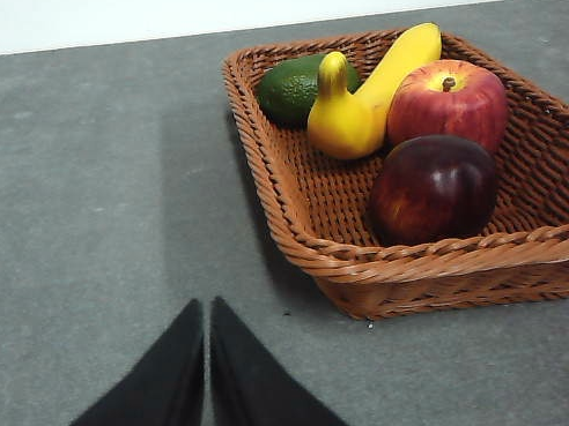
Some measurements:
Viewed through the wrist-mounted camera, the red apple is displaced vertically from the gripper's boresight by 0.4 in up.
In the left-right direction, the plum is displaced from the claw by 4.3 in right.
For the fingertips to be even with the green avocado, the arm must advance 11.9 in.
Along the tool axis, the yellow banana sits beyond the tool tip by 11.7 in.
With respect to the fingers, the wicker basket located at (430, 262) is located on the right.
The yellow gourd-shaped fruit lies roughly 9.0 in from the fingertips.
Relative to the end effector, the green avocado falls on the right.
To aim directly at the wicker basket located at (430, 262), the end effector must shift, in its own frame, down.
